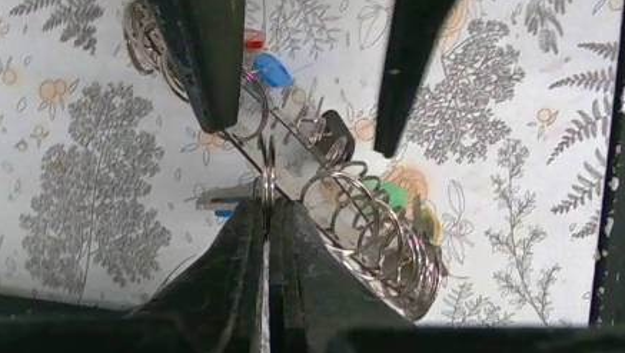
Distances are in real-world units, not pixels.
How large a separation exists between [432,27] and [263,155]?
0.832ft

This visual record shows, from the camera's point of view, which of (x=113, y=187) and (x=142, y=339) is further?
(x=113, y=187)

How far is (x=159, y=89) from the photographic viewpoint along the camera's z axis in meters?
0.35

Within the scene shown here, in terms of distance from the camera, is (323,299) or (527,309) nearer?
(323,299)

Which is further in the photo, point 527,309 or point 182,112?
point 527,309

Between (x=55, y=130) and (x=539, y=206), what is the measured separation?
0.939 feet

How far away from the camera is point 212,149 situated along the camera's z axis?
35.6 cm

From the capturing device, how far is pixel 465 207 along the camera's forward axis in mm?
364

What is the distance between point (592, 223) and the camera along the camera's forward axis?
0.37 metres

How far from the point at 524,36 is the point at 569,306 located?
16.2cm

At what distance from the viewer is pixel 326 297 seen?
0.09 meters

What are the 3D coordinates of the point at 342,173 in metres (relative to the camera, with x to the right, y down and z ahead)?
(0.017, -0.002, 0.353)

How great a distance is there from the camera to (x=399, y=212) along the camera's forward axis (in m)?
0.36

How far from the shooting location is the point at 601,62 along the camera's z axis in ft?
1.15

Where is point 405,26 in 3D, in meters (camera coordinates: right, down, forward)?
(0.016, -0.026, 0.104)

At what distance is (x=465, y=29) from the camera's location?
1.132ft

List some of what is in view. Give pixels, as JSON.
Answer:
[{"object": "keyring", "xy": [384, 235]}]

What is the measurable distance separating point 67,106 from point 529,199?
10.78 inches
